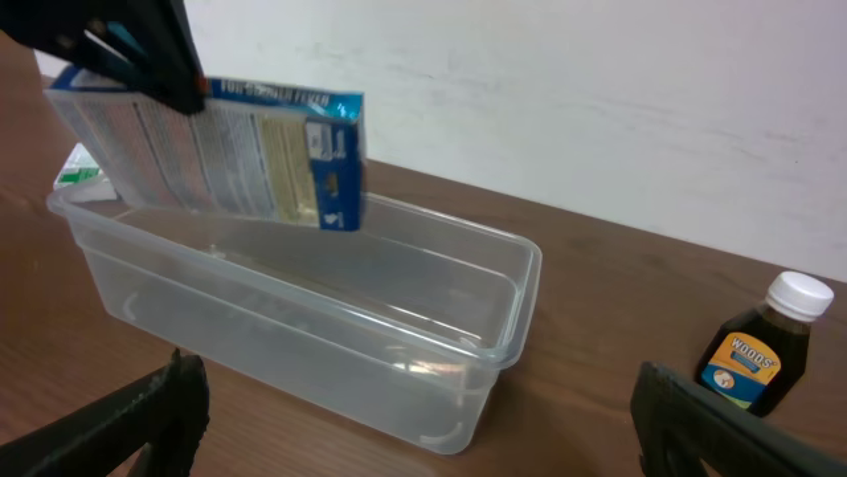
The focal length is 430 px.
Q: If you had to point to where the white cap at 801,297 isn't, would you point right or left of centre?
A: left
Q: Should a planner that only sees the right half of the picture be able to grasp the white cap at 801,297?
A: yes
